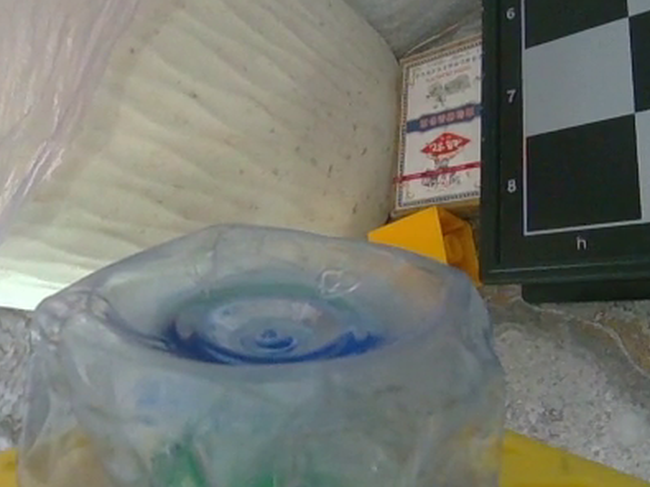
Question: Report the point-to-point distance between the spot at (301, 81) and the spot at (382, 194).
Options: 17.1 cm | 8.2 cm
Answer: 8.2 cm

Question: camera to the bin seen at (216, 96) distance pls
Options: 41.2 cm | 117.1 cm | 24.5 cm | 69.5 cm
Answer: 24.5 cm

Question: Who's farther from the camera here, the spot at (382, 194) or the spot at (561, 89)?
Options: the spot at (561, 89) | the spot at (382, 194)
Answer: the spot at (382, 194)

